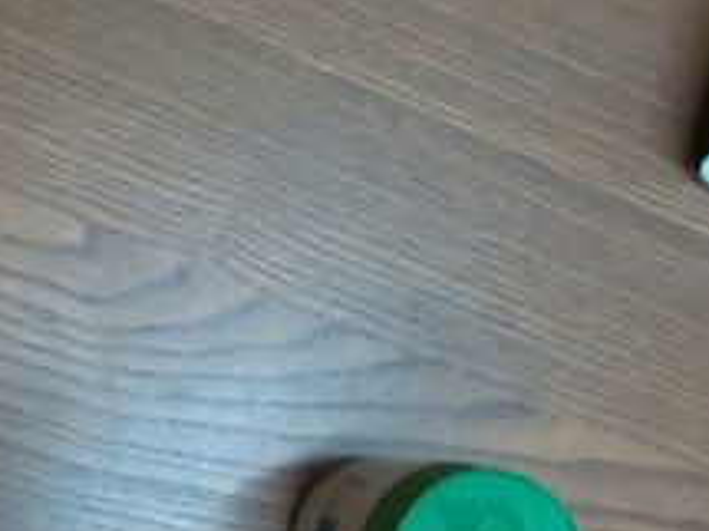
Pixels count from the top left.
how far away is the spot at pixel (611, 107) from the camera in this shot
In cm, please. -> 46.4
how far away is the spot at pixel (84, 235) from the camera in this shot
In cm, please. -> 37.4
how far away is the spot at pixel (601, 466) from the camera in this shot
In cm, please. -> 43.9
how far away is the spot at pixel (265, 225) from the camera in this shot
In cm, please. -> 40.1
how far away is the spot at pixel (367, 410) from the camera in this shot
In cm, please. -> 40.5
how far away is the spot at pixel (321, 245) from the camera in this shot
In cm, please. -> 40.8
